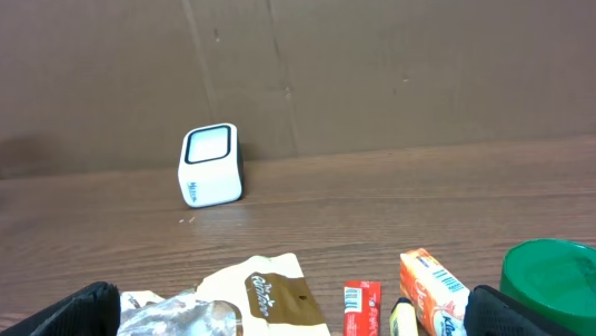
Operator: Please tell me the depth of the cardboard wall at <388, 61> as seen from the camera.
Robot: Its depth is about 55 centimeters.
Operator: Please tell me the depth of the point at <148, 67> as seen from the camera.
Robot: Its depth is about 65 centimeters.
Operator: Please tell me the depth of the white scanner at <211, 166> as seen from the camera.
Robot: Its depth is about 53 centimeters.
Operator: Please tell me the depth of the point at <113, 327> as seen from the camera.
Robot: Its depth is about 9 centimeters.
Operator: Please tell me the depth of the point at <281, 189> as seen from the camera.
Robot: Its depth is about 55 centimeters.
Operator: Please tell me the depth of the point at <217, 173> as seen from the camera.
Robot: Its depth is about 52 centimeters.
